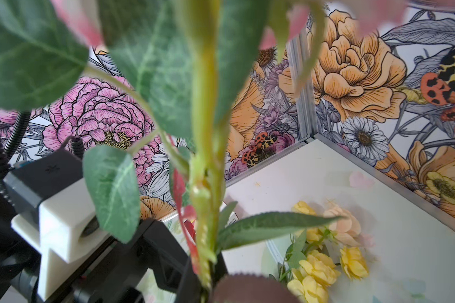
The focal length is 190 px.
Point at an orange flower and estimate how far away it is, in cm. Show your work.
Pixel: (357, 72)
Opposite edges: (318, 60), (402, 81)
Apparent size = √((402 − 318)² + (81 − 60)²) = 87 px
True size ≈ 18.6 cm
Depth = focal length × true size / apparent size = 190 × 18.6 / 87 = 40.6 cm
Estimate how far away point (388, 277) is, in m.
0.324
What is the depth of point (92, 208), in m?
0.095
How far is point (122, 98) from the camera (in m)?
0.495
